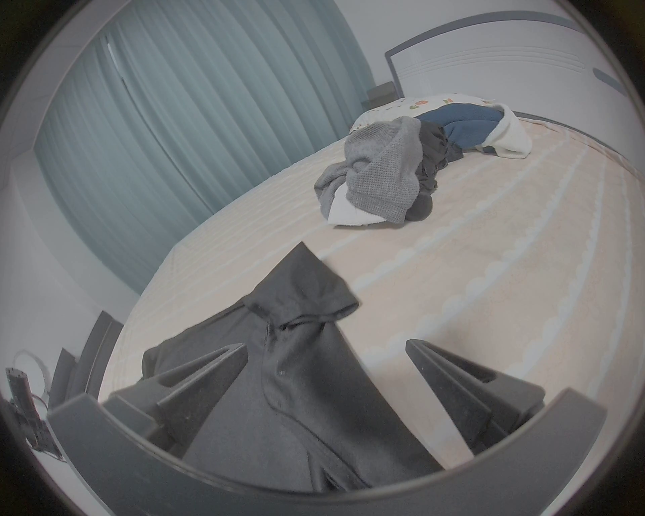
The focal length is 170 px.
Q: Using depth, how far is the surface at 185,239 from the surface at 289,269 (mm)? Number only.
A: 1216
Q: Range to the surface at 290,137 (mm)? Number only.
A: 1137
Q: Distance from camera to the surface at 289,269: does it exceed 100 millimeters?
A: yes
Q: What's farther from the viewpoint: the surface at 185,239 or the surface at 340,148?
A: surface at 185,239
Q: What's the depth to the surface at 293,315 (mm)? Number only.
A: 154
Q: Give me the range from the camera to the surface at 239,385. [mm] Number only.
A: 151
